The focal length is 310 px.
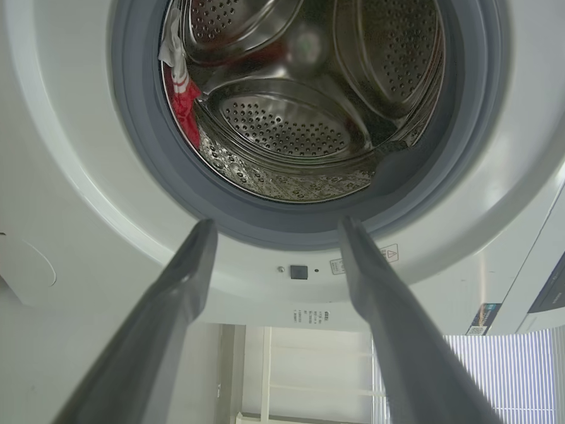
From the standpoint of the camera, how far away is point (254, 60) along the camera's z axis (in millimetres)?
621

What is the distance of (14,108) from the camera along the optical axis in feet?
0.97

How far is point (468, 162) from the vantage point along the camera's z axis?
0.29 meters

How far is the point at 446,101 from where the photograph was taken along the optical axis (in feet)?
0.91

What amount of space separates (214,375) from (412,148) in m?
1.55

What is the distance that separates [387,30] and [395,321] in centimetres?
62.4

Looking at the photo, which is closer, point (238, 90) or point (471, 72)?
point (471, 72)

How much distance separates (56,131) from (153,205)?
0.12m

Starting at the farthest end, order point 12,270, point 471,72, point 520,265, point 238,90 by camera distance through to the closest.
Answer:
point 238,90 > point 12,270 > point 520,265 > point 471,72

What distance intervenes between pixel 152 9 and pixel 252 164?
1.502 ft

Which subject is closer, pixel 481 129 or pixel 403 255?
pixel 481 129

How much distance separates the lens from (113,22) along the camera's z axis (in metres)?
0.26

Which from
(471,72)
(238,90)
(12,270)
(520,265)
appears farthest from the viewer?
(238,90)

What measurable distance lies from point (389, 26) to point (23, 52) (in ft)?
1.79

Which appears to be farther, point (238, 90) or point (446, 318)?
point (238, 90)

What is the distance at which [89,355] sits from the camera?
2.243ft

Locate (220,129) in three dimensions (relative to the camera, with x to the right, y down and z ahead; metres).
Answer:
(-0.141, -0.185, 0.703)

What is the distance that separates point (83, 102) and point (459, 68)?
0.35 metres

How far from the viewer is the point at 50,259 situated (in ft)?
1.38

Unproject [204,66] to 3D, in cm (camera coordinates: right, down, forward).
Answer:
(-16.4, -30.5, 64.9)

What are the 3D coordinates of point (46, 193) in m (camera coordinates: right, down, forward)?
(-0.270, -0.022, 0.352)

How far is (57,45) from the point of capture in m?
0.28

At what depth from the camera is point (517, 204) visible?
0.30m
